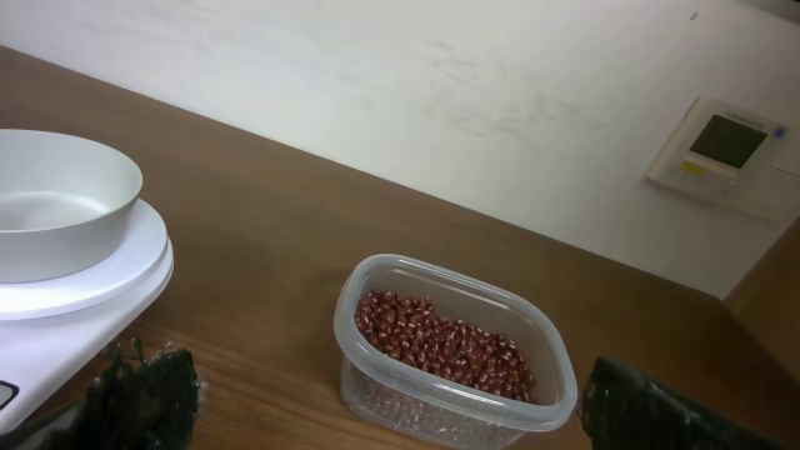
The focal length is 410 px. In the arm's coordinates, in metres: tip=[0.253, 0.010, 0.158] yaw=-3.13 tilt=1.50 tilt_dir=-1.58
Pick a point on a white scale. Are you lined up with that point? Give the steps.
White scale: pixel (65, 314)
Spot straight below the gripper: below the picture
Offset right in the picture: about -0.163 m
Offset up in the picture: about 0.116 m
Picture right, in the arm's axes = (cos(yaw), sin(yaw)) = (cos(-3.13), sin(-3.13)) = (-1.000, -0.012)
Picture up, in the arm's axes = (-sin(yaw), cos(yaw)) = (0.012, -1.000)
Move = offset right * picture right + offset up * picture up = -0.163 * (-1.000, -0.012) + 0.116 * (0.012, -1.000) = (0.164, -0.114) m
Target = tip + move = (0.253, 0.010) + (0.164, -0.114) = (0.417, -0.104) m
Distance to move = sqrt(0.164^2 + (-0.114)^2) = 0.200 m
Lined up (within 0.02 m)? 0.200 >= 0.02, so no
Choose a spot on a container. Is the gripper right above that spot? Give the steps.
Container: pixel (463, 418)
Spot straight below the gripper: below the picture
Offset right in the picture: about 0.082 m
Offset up in the picture: about 0.092 m
Picture right, in the arm's axes = (cos(yaw), sin(yaw)) = (cos(-3.13), sin(-3.13)) = (-1.000, -0.012)
Picture up, in the arm's axes = (-sin(yaw), cos(yaw)) = (0.012, -1.000)
Move = offset right * picture right + offset up * picture up = 0.082 * (-1.000, -0.012) + 0.092 * (0.012, -1.000) = (-0.081, -0.093) m
Target = tip + move = (0.253, 0.010) + (-0.081, -0.093) = (0.172, -0.083) m
Distance to move = sqrt((-0.081)^2 + (-0.093)^2) = 0.123 m
Lined up (within 0.02 m)? 0.123 >= 0.02, so no
